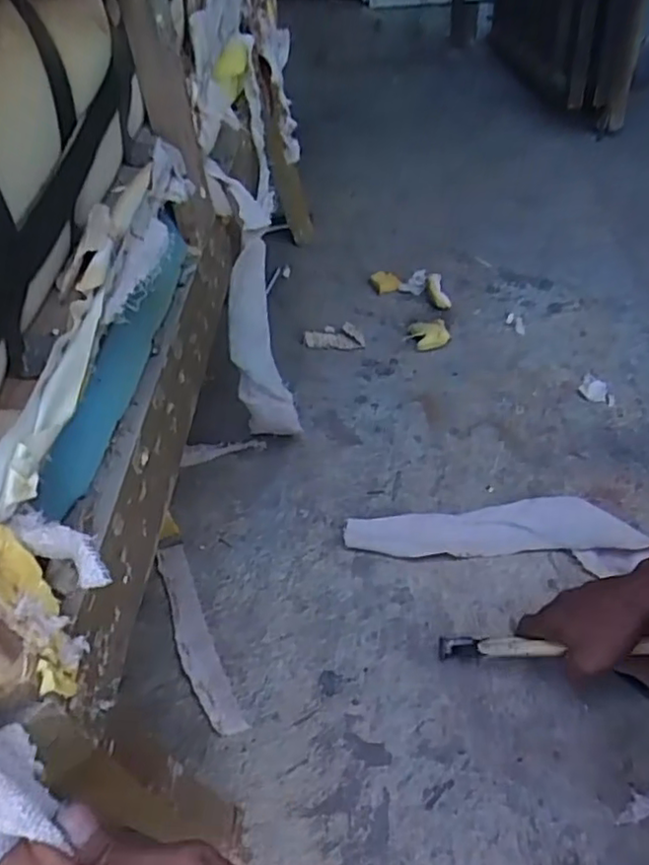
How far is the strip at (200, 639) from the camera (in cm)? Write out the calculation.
Endpoints: (160, 547), (229, 736)
True span ≈ 21.7 cm
Span in pixels = sqrt((229 - 160)^2 + (736 - 547)^2) = 201 px
Focal length ≈ 650 px
Depth = focal length * true span / span in pixels = 650 * 21.7 / 201 = 70.2 cm
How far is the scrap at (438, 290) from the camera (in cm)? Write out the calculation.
Endpoints: (430, 273), (444, 310)
True span ≈ 6.6 cm
Span in pixels = sqrt((444 - 430)^2 + (310 - 273)^2) = 40 px
Depth = focal length * true span / span in pixels = 650 * 6.6 / 40 = 107.2 cm
